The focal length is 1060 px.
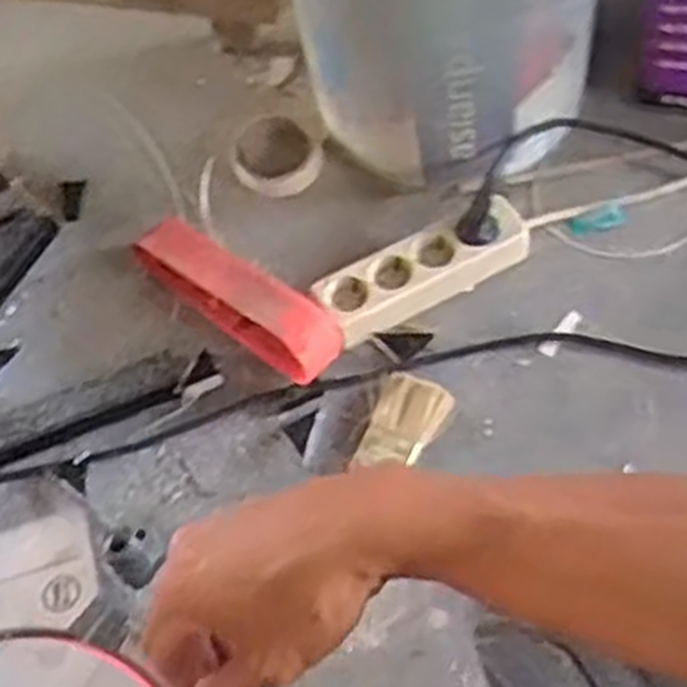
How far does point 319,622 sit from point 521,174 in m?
0.660

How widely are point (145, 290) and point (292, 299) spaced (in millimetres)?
181

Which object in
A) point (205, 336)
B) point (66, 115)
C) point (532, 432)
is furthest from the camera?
point (66, 115)

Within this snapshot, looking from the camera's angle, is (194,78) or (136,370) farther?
(194,78)

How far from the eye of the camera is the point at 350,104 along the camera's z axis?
0.973 m

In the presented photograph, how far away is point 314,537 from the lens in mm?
419

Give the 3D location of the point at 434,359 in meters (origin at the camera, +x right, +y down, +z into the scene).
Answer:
(0.078, 0.014, 0.902)

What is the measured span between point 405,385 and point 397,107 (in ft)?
0.821

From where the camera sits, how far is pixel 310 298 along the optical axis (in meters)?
0.905

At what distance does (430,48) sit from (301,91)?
0.247m

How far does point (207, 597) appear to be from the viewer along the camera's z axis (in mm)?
435

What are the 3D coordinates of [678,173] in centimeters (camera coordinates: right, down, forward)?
(30.7, -15.6, 96.8)

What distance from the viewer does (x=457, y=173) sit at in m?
0.988

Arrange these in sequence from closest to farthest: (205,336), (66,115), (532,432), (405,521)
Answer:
1. (405,521)
2. (532,432)
3. (205,336)
4. (66,115)

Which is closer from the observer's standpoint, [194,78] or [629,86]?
[629,86]

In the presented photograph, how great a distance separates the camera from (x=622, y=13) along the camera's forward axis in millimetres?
930

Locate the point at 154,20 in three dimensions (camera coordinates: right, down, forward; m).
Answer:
(-0.195, -0.333, 1.108)

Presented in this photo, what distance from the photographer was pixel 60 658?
739 millimetres

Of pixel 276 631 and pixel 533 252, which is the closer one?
pixel 276 631

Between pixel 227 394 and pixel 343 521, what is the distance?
517 mm

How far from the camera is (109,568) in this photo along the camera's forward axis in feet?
2.576

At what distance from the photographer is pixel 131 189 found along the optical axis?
41.94 inches

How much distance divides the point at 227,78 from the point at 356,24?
0.298m
